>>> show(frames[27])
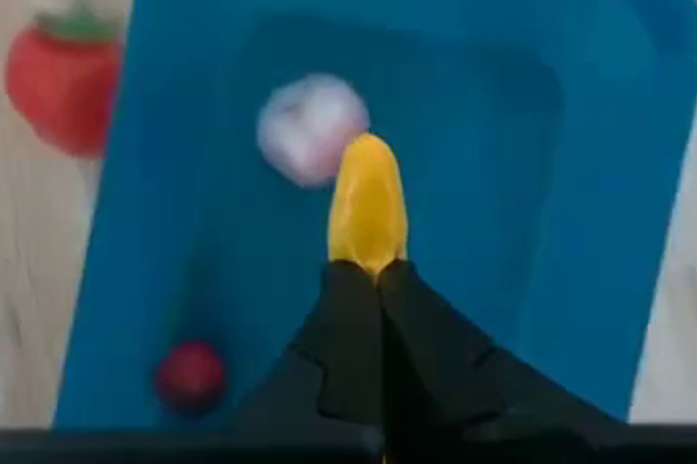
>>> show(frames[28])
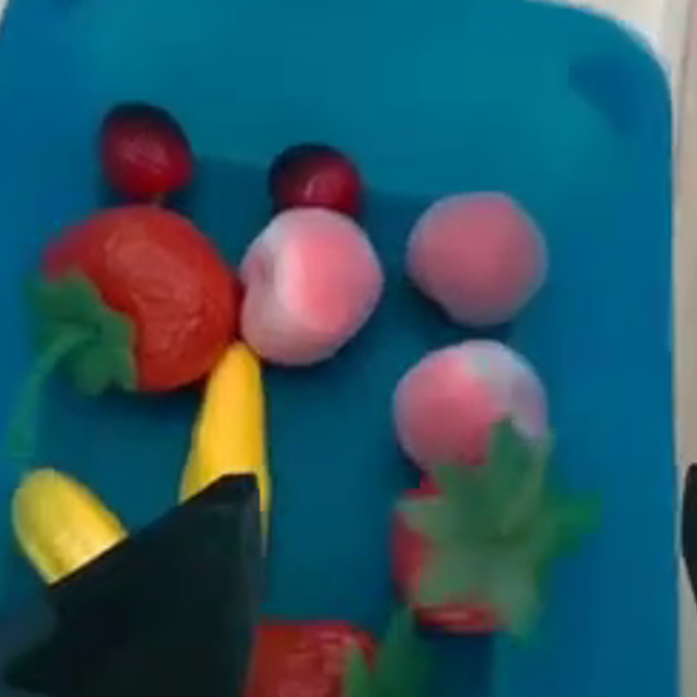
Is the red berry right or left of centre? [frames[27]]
left
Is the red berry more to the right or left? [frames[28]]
left
